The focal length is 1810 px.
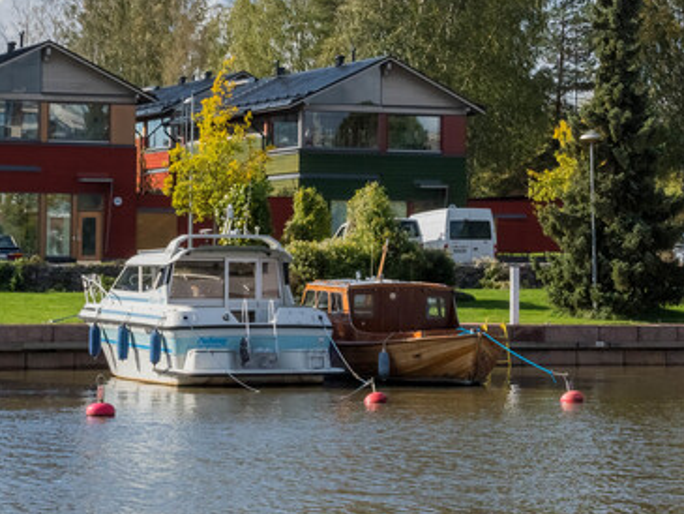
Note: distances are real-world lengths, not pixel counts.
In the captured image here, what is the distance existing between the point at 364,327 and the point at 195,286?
3.63m

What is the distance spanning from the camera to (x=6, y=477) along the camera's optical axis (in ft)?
78.5

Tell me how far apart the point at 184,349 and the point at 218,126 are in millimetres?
29542

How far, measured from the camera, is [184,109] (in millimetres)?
78013

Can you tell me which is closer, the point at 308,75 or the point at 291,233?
the point at 291,233

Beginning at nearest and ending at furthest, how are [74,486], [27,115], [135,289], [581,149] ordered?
1. [74,486]
2. [135,289]
3. [581,149]
4. [27,115]

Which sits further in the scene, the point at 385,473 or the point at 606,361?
the point at 606,361

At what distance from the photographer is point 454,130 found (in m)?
73.9

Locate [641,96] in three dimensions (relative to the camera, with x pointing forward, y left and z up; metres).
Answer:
(46.00, -7.68, 4.10)

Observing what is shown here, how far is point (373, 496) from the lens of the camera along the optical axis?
22.5 meters

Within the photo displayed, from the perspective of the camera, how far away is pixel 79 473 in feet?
80.2

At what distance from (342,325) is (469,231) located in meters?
25.6

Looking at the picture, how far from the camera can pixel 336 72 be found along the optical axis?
73.4 metres

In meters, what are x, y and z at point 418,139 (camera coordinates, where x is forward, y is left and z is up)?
(73.42, -3.11, 4.75)

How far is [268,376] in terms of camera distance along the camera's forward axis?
35.9 meters

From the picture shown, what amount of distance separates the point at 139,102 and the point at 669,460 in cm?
4639

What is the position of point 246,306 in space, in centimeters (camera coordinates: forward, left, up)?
(3597, 187, -97)

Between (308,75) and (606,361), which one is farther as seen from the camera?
(308,75)

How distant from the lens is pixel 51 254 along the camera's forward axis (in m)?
67.3

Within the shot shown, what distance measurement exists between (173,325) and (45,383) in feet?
9.42

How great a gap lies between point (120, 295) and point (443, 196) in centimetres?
3662

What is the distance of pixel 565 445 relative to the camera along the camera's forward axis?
27.4 metres

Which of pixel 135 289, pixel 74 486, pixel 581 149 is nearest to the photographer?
pixel 74 486
